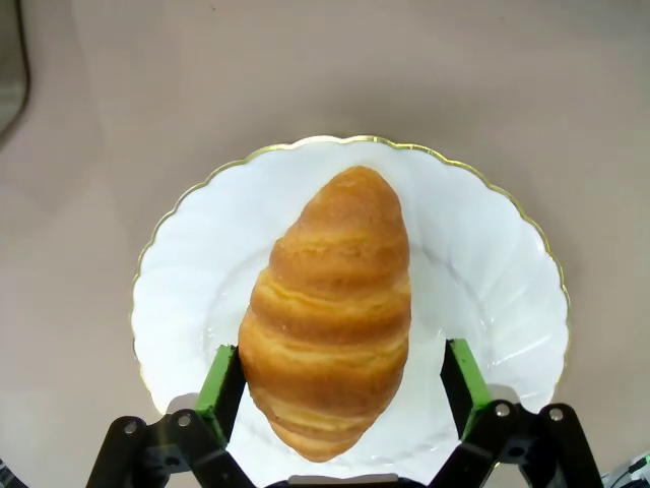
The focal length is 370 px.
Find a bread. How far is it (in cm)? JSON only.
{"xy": [331, 305], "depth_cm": 11.9}
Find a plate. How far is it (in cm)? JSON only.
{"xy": [488, 273], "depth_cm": 14.3}
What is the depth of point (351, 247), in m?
0.117
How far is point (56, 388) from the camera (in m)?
0.226
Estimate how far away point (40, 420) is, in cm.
25.2
